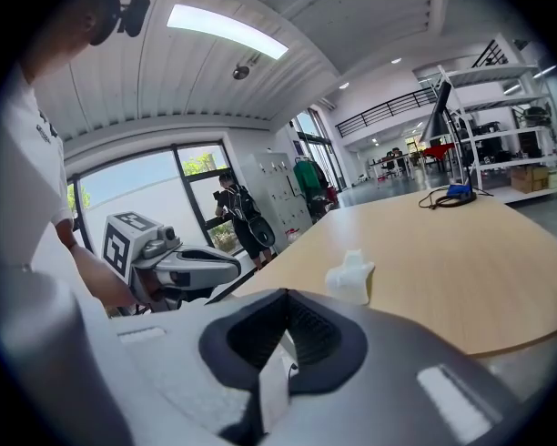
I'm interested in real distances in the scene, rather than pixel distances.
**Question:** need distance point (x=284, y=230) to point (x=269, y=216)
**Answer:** Approximately 1.1 feet.

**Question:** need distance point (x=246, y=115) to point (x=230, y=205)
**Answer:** Approximately 6.6 feet.

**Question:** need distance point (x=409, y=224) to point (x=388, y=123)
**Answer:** Approximately 22.2 feet.

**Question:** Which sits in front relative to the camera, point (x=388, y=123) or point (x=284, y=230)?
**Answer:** Point (x=284, y=230) is in front.

